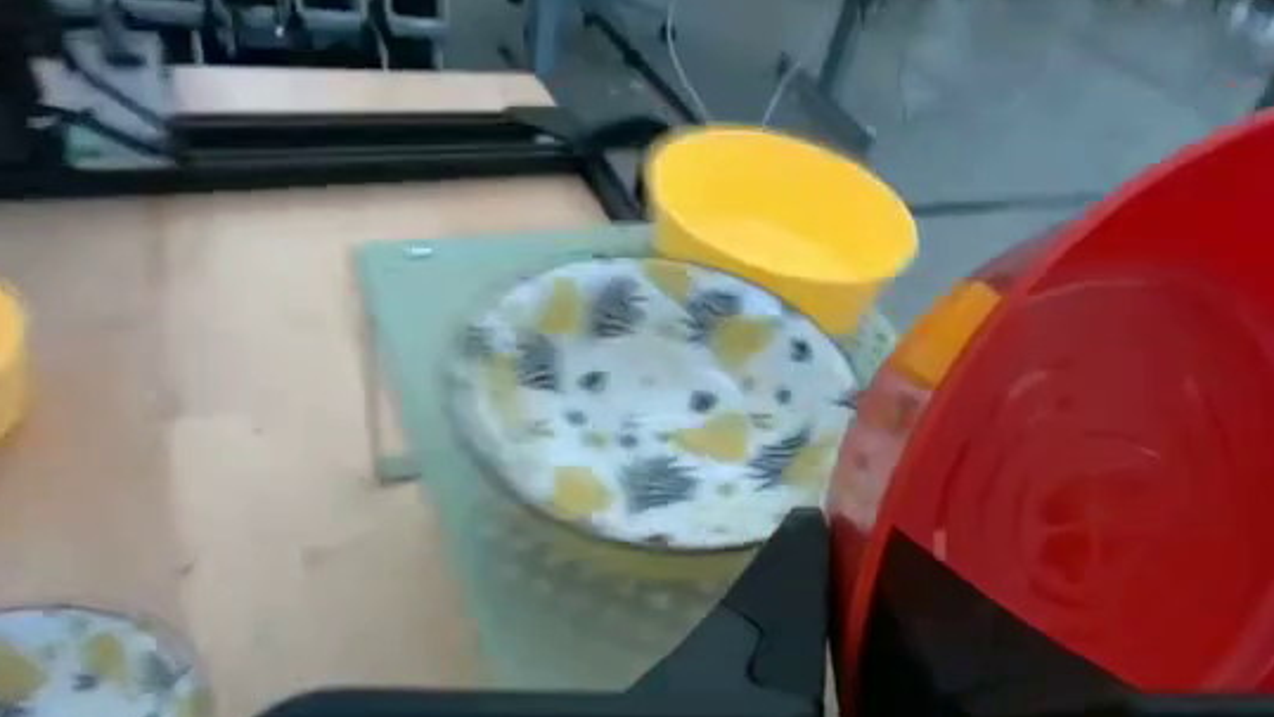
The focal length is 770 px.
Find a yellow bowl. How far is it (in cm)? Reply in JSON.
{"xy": [773, 211], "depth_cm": 36.9}
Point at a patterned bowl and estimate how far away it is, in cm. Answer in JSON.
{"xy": [93, 680], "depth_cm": 27.2}
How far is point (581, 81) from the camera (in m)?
2.726
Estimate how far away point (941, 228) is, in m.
2.611
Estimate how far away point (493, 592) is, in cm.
21.8
